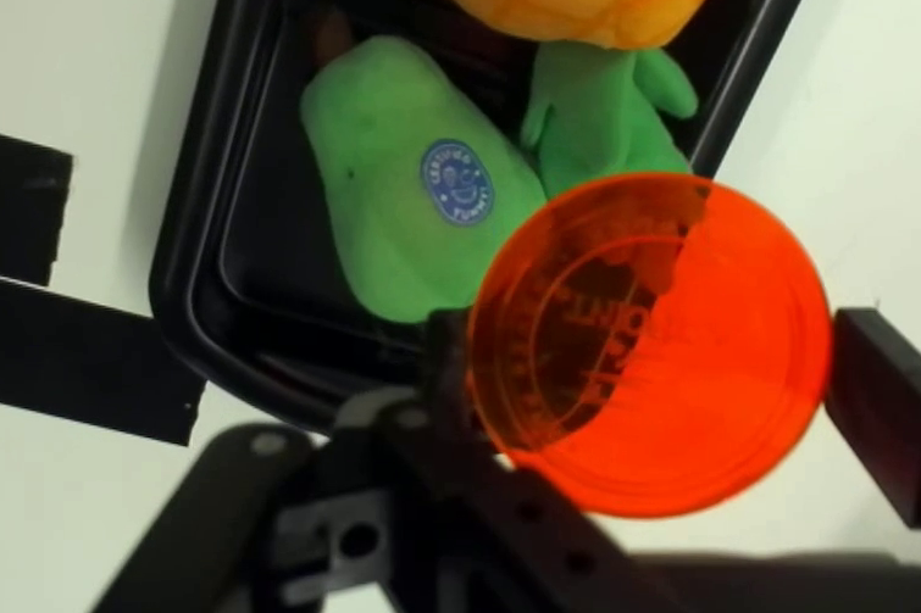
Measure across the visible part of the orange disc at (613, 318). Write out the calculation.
Actual span ≈ 6.2 cm
Opposite edges: (505, 246), (797, 442)
Span in the image = sqrt((797 - 505)^2 + (442 - 246)^2) = 352 px
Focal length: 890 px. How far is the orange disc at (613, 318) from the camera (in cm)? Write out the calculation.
Depth = focal length * actual span / span in the image = 890 * 6.2 / 352 = 15.7 cm
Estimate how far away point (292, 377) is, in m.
0.298
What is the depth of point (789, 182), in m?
0.308
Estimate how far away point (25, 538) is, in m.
0.344
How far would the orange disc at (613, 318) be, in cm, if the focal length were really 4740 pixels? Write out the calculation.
Depth = focal length * actual span / span in the image = 4740 * 6.2 / 352 = 83.5 cm
